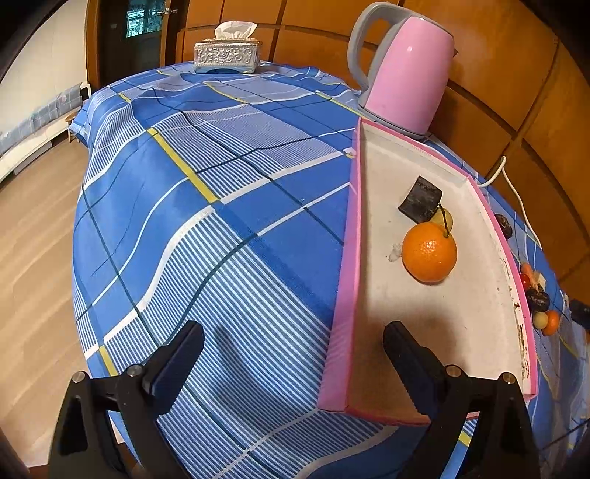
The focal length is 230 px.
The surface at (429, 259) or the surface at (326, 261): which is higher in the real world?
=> the surface at (429, 259)
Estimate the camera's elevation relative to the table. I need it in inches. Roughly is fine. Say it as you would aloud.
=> four inches
